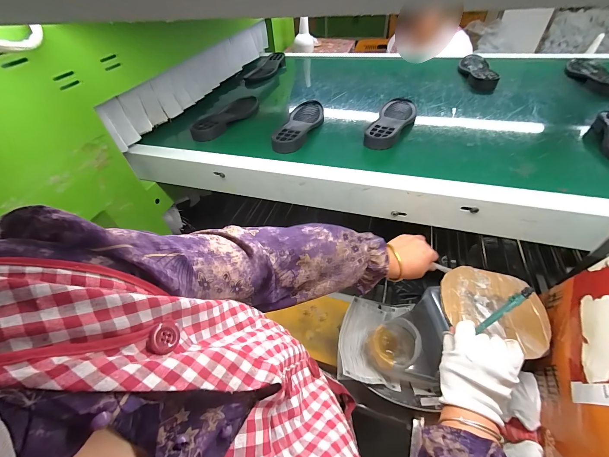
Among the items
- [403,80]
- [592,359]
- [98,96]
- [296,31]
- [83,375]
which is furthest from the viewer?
[296,31]

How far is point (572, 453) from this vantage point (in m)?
0.360

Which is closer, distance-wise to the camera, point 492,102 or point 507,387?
point 507,387

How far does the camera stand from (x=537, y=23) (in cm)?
142.9

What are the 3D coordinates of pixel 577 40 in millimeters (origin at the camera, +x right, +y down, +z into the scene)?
(1561, -1077, 1525)

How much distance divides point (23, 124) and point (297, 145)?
1.552ft

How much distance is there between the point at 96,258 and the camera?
0.203 metres

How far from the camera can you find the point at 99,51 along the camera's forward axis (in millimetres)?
504

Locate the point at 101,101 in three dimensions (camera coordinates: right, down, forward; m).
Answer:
(-0.407, -0.255, 0.535)

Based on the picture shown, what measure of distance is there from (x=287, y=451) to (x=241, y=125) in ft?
2.303

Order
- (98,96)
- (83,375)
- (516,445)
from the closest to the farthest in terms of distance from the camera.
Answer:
(83,375)
(516,445)
(98,96)

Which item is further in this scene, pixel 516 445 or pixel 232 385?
pixel 516 445

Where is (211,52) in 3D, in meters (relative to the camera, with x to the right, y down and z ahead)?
(-0.292, -0.554, 0.841)

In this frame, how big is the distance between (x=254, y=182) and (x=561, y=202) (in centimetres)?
53.2

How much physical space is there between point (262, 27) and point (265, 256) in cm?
113.5

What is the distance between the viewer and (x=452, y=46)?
126.2 centimetres

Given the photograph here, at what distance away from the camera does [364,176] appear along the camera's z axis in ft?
1.637

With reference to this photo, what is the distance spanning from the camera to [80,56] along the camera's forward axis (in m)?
0.480

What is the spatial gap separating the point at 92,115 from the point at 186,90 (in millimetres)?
290

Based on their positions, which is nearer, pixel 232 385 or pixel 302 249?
pixel 232 385

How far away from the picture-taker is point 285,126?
62.7 cm

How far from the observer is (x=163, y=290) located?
228 millimetres

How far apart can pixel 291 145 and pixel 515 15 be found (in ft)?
5.555
